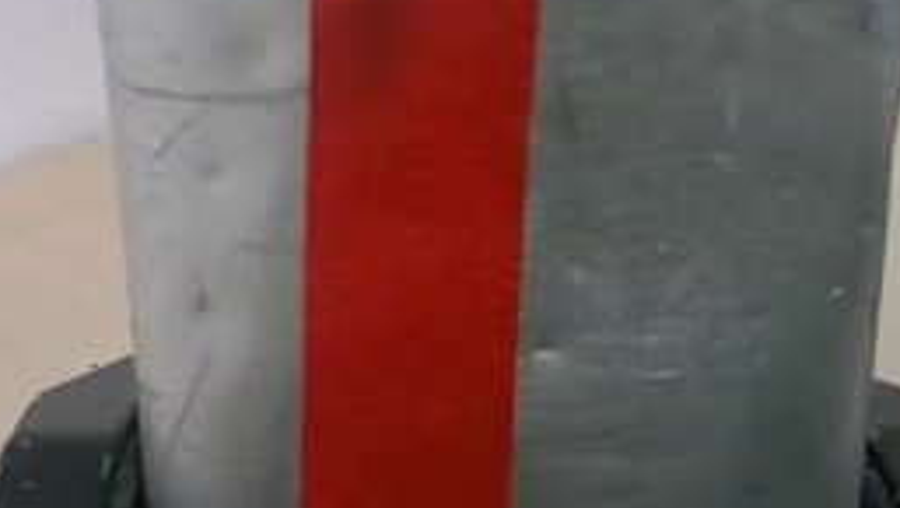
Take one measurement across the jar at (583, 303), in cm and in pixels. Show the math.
True span: about 3.7 cm
Edge pixels: (131, 303), (877, 303)
Span in pixels = 877 - 131 = 746 px
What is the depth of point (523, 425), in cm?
6.1
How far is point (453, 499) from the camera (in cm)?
6.2
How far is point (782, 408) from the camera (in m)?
0.064
